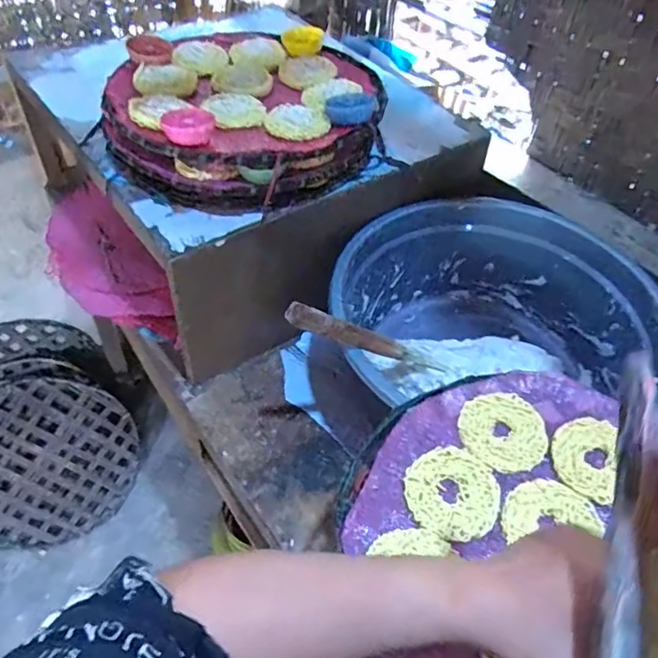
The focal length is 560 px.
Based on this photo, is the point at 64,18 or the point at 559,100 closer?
the point at 559,100

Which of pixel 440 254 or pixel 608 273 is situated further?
pixel 440 254

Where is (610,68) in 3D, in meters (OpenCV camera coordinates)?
(0.437, -0.405, 0.866)

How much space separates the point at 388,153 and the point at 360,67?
13.8 cm

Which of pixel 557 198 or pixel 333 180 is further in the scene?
pixel 557 198

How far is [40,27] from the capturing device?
3.624 feet

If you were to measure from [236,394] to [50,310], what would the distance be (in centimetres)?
81.4

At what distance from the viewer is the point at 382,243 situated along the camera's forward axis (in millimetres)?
778

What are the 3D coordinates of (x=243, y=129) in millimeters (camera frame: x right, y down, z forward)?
(-101, -237, 663)

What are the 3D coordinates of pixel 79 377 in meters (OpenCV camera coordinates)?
(-0.632, 0.123, 1.410)

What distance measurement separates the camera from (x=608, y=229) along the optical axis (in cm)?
92.6

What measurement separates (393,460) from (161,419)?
1.16 m

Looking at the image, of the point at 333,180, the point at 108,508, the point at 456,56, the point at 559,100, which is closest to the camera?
the point at 333,180

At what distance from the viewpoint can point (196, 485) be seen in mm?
1425

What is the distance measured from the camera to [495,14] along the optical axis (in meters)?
1.00

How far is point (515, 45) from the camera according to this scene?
99.2 cm

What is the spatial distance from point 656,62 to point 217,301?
0.71 m

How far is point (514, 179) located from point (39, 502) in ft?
4.33

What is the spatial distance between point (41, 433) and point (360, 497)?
1174mm

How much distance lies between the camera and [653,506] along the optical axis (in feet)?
0.78

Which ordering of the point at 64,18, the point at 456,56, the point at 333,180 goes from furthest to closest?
the point at 456,56 > the point at 64,18 > the point at 333,180

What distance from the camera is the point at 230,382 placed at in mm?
794

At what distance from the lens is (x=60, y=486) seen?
1392 mm
